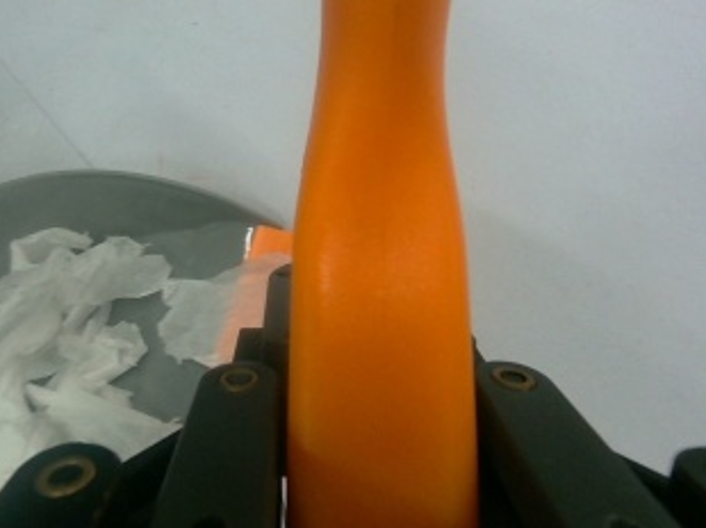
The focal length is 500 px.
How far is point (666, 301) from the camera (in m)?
0.14
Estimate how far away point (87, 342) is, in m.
0.18
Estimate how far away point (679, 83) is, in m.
0.16
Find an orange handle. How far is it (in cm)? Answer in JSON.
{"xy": [381, 442], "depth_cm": 6.5}
